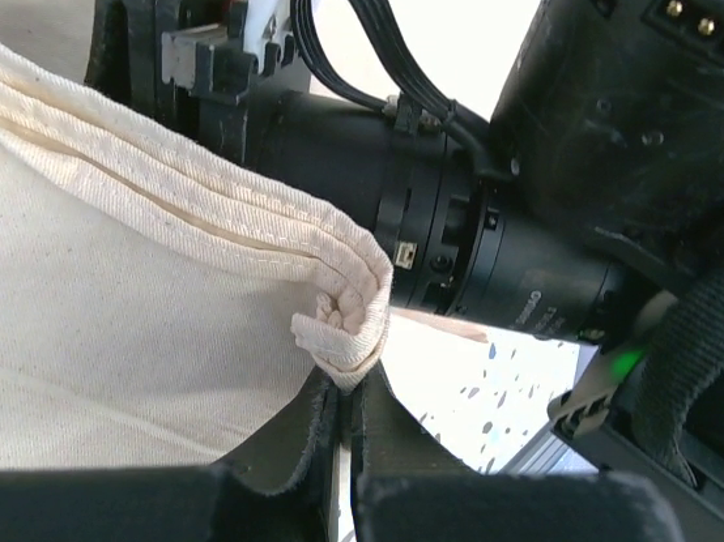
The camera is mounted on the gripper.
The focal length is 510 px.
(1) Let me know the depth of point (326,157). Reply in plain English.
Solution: From the viewpoint of this photo, point (326,157) is 13.5 cm away.
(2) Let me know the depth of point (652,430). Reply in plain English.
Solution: From the viewpoint of this photo, point (652,430) is 12.5 cm away.
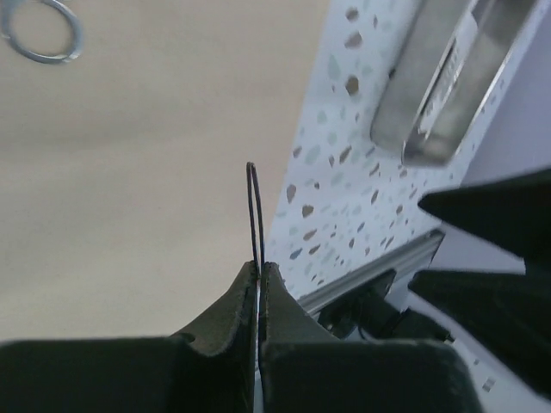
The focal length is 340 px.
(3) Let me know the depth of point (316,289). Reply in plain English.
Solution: From the viewpoint of this photo, point (316,289) is 45.9 cm away.
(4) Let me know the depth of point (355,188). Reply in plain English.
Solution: From the viewpoint of this photo, point (355,188) is 39.1 cm away.
